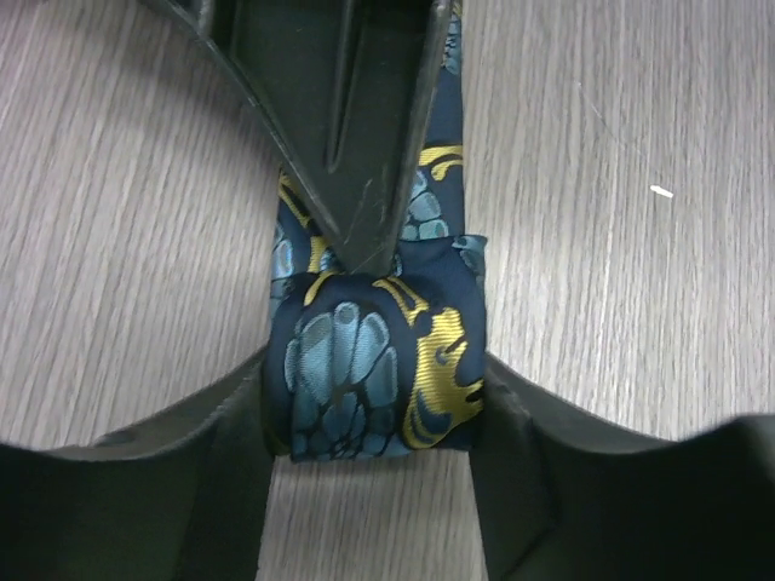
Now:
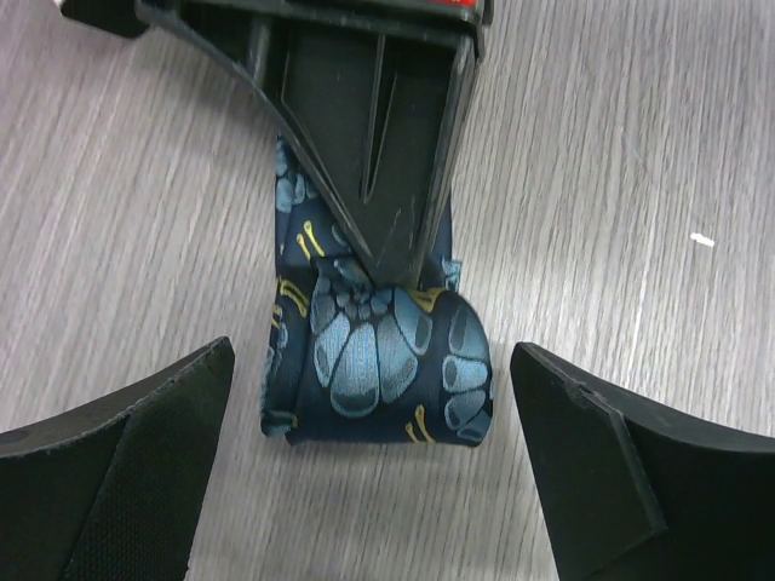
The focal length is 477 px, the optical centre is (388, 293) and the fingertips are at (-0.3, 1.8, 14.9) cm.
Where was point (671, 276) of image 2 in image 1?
[635, 228]
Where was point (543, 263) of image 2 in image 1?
[511, 218]
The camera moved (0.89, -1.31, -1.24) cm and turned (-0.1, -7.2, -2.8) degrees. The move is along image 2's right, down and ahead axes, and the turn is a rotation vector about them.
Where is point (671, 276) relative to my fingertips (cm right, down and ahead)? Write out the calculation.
Same point in image 1: (635, 228)
Lens distortion: small
Without the rotation = (635, 228) rotated by (0.1, 7.2, 2.8) degrees = (720, 237)
Disparity in x = 720 - 671 = 49 px
Pixels from centre = 720 - 388 = 332 px
Depth = (focal length · move right - pixels from centre · move ahead) / disparity = (477 · 0.89 - 332 · (-1.24)) / 49 = (424.53 - (-411.68)) / 49 = 836.21 / 49 = 17.1 cm
Right of the camera ≈ 10.3 cm
Down from the camera ≈ -0.6 cm
From the fingertips = (right, down, depth) - fingertips = (10.3, -0.6, 17.1) - (-0.3, 1.8, 14.9) = (10.6, -2.4, 2.2) cm
Is that point where the fingertips would close? no
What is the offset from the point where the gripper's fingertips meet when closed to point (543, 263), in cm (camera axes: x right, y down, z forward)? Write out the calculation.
Same point in image 1: (511, 218)
Lens distortion: small
Without the rotation = (511, 218) rotated by (0.1, 7.2, 2.8) degrees = (581, 222)
Disparity in y = 222 - 263 = -41 px
Pixels from centre = 222 - 293 = -71 px
Depth = (focal length · move down - pixels from centre · move ahead) / disparity = (477 · (-1.31) - (-71) · (-1.24)) / (-41) = (-624.87 - 88.04) / (-41) = -712.91 / (-41) = 17.4 cm
Right of the camera = (x - centre x) · depth / focal length = (543 - 388) · 17.4 / 477 = 5.7 cm
Down from the camera = (y - centre y) · depth / focal length = (263 - 293) · 17.4 / 477 = -1.1 cm
From the fingertips = (right, down, depth) - fingertips = (5.7, -1.1, 17.4) - (-0.3, 1.8, 14.9) = (6.0, -2.9, 2.5) cm
Is that point where the fingertips would close? no
